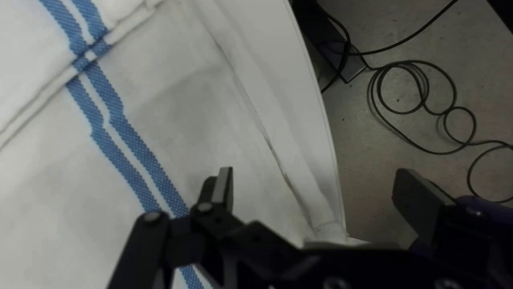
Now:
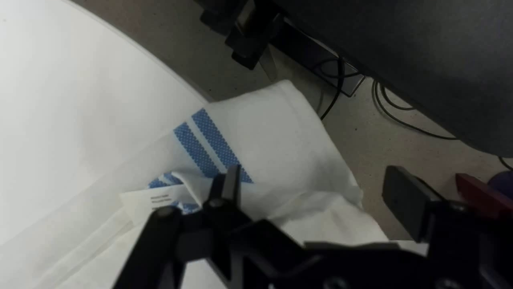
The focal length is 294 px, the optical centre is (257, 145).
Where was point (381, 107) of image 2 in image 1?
[373, 105]
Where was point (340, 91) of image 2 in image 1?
[339, 76]
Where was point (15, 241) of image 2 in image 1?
out of view
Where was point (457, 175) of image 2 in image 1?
hidden
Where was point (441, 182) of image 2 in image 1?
hidden
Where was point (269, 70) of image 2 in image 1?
hidden
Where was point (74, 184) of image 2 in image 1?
out of view
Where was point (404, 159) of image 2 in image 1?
[381, 161]
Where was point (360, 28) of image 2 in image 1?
out of view
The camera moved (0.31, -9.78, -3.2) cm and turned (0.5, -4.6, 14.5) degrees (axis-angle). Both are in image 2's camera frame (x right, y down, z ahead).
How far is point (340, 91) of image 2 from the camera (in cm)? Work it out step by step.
Match in image 1: (339, 76)
Lens distortion: small
Without the rotation = (339, 76) rotated by (-0.5, 4.6, -14.5) degrees = (344, 55)
Shift in y = 55 − 91 = -36 px
Pixels from centre = 55 − 145 = -90 px
Depth = (focal length × move down − pixels from centre × move ahead) ÷ shift = (294 × (-9.78) − (-90) × (-3.2)) ÷ (-36) = (-2875.32 − 288) ÷ (-36) = -3163.32 ÷ (-36) = 87.9 cm
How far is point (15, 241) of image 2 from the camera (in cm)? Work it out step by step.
Match in image 1: out of view, so can't triangulate
Estimated depth ≈ 22.0 cm
